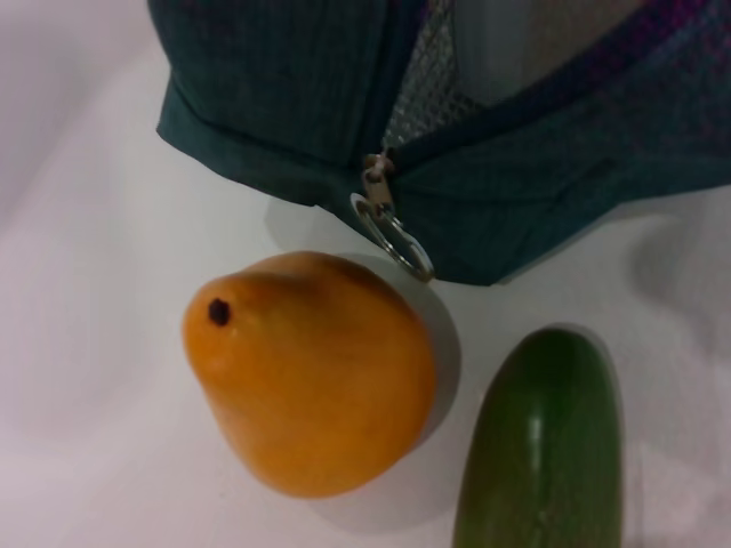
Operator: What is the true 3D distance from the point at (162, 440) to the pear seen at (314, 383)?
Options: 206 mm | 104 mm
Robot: 104 mm
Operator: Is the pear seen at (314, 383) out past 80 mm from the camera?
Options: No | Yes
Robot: Yes
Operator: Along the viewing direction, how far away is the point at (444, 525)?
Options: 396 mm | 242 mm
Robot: 242 mm
